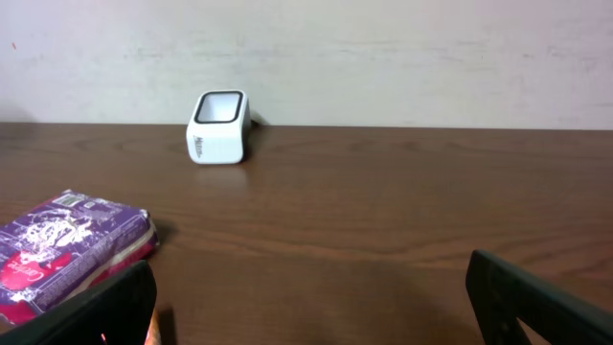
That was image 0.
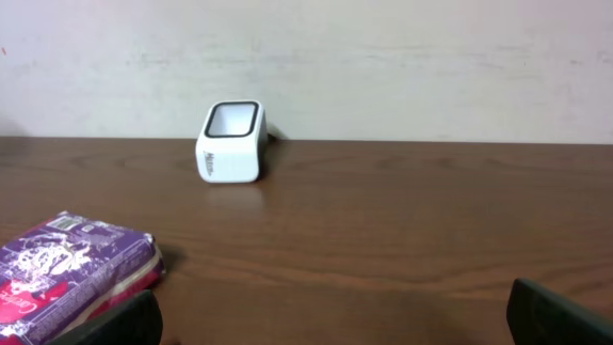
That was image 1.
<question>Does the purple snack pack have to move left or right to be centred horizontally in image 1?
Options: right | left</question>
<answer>right</answer>
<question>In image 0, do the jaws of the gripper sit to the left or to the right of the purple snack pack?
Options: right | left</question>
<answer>right</answer>
